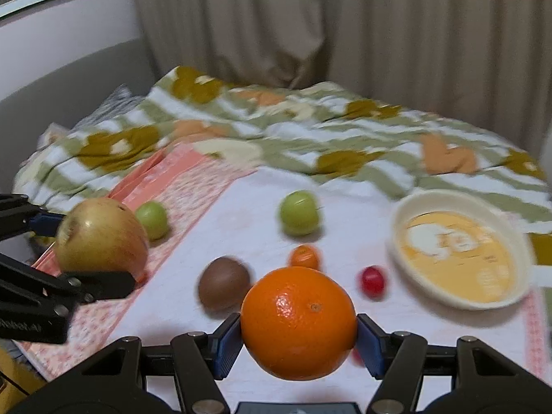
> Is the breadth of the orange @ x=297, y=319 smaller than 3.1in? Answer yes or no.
Yes
